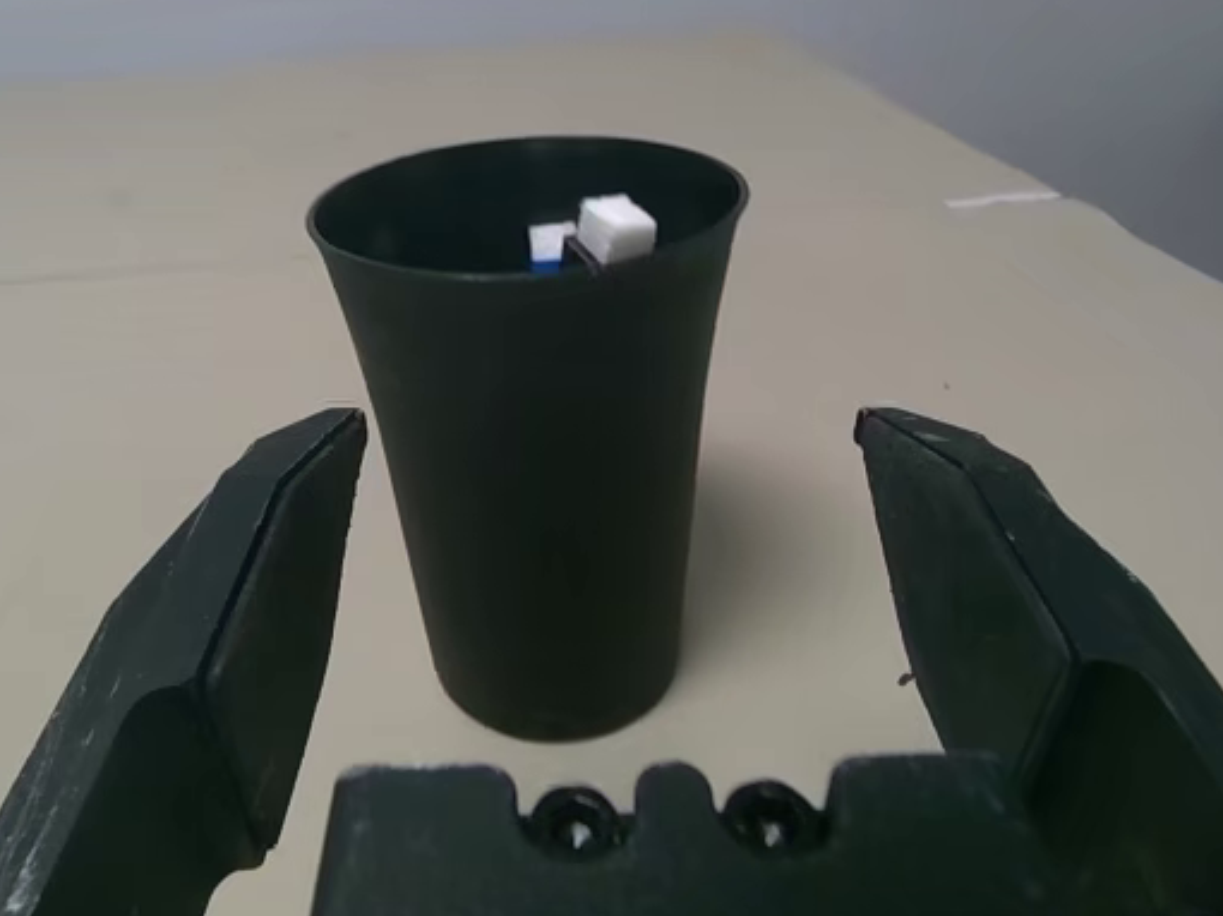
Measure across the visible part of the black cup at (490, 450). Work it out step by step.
Actual size ≈ 13.1 cm
Opposite edges: (453, 700), (538, 140)
Apparent size = √((538 - 453)² + (700 - 140)²) = 566 px
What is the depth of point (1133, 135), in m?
1.487
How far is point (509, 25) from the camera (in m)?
1.240
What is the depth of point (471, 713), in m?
0.218
